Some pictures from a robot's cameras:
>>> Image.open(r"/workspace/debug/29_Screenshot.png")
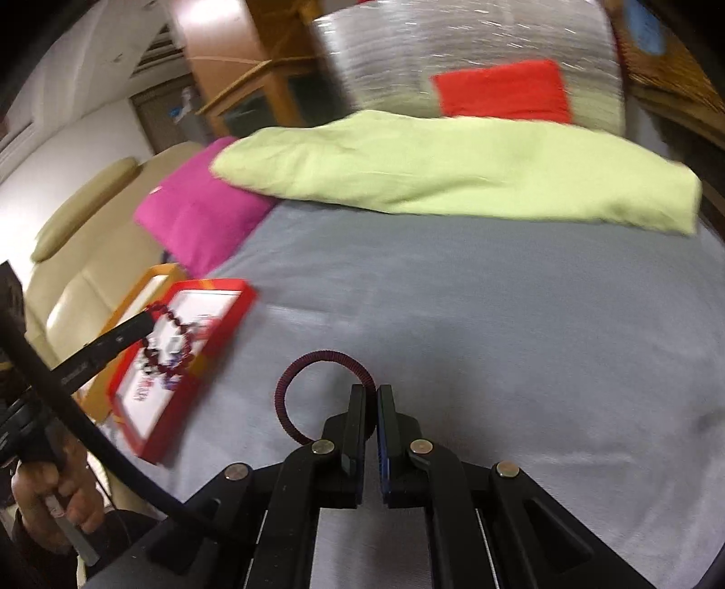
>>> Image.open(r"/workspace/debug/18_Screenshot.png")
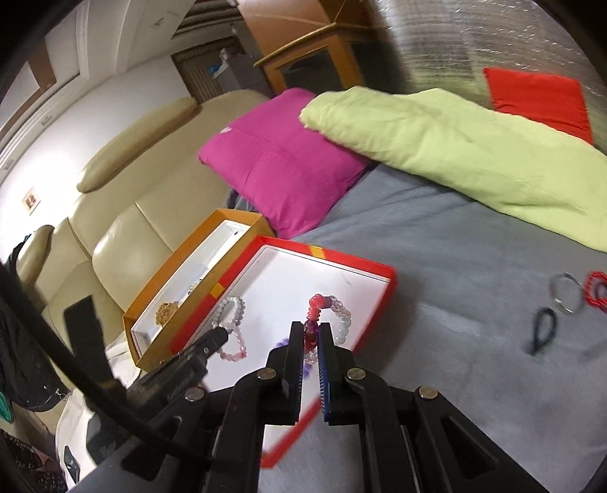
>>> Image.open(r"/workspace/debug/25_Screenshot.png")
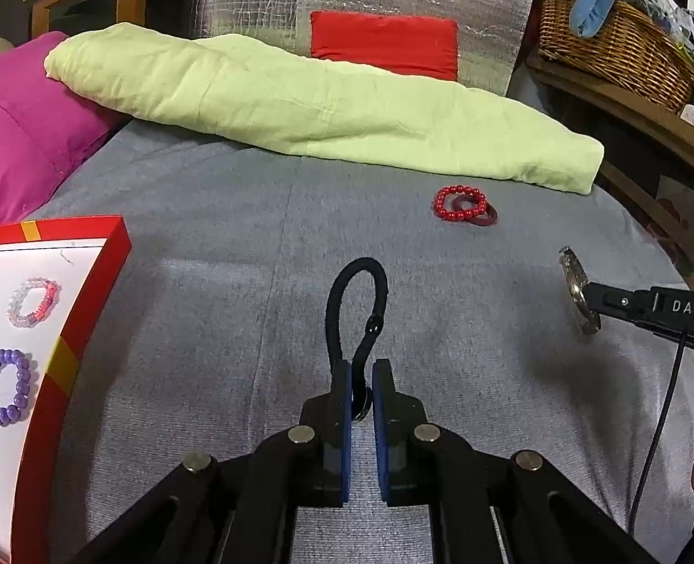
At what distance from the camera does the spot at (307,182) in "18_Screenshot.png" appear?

41.6 cm

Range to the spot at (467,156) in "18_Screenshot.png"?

25.8 cm

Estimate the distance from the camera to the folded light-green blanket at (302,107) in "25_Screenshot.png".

34.9 cm

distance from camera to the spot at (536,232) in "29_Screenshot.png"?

28.2 cm

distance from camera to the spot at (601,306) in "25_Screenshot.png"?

17.7 cm

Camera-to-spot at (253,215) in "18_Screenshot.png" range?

43.0 cm

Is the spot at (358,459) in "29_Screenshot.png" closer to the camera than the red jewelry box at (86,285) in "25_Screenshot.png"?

yes

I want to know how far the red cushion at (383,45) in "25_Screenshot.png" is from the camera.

70.3 cm

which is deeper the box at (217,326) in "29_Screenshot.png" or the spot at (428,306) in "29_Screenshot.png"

the box at (217,326) in "29_Screenshot.png"

